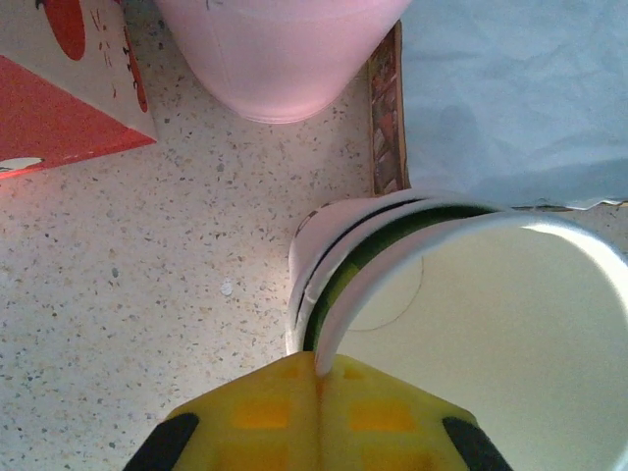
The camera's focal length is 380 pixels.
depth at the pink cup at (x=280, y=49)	11.0 cm.
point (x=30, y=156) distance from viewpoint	15.2 cm.
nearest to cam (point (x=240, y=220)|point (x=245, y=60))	Point (x=245, y=60).
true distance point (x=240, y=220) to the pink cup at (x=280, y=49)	12.8 cm.
